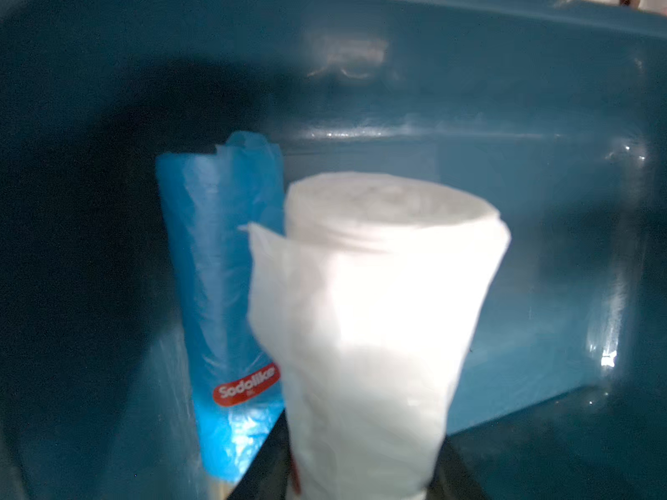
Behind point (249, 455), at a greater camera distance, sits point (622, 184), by three inches.
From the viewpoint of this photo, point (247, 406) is four inches away.
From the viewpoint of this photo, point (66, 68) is three inches away.
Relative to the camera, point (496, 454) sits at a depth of seven inches.
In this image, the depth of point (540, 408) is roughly eight inches.
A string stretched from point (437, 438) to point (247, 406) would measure three inches.
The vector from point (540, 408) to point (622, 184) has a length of seven inches.
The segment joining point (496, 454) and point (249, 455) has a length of seven inches.
